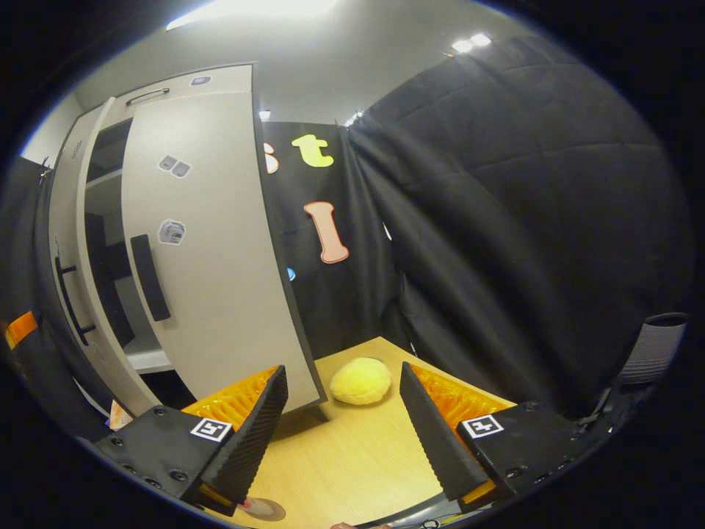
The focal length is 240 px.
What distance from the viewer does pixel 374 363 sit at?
0.67 meters

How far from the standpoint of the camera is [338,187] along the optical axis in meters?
1.07

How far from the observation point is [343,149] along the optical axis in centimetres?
113.5

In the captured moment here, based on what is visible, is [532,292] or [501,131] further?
[532,292]

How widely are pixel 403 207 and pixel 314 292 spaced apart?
1.891ft

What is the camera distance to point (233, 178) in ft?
1.06

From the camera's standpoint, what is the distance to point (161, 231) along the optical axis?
0.26 m

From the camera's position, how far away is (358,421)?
527 mm

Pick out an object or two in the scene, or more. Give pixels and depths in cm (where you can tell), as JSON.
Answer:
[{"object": "ceiling", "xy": [341, 66]}, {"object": "whitish shelf", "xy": [149, 359]}, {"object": "black bar handle", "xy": [149, 276]}, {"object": "pale yellow fuzzy ball", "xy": [361, 381], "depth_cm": 60.2}, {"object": "table", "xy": [355, 449]}]

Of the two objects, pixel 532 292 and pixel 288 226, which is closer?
pixel 532 292

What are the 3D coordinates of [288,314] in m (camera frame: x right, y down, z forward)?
(-0.111, 0.099, 0.390)

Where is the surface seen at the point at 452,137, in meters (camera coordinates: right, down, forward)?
(0.372, -0.530, 0.685)

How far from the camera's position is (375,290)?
1109mm

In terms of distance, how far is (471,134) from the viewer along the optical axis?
0.62 meters

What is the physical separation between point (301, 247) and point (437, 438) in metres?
0.87

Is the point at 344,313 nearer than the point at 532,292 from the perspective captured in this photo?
No

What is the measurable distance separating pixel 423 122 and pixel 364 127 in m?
0.40

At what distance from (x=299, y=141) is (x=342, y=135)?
287 mm
